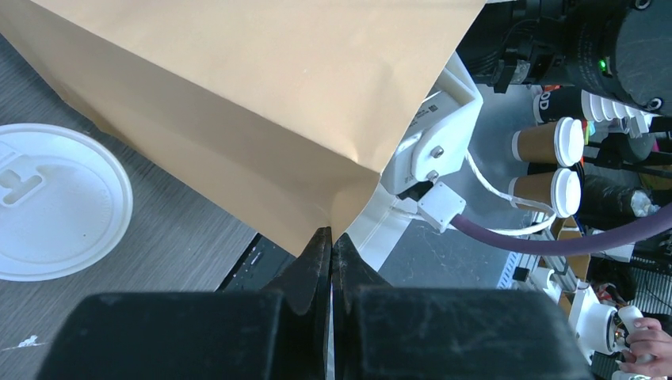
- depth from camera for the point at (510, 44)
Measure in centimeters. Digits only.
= 18.2
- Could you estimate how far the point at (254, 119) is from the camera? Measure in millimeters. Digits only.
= 115
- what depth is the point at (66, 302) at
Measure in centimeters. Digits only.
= 27.1
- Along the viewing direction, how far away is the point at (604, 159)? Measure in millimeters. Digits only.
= 1510
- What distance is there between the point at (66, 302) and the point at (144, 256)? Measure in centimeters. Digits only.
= 6.4
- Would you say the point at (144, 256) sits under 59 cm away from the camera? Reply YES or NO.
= YES
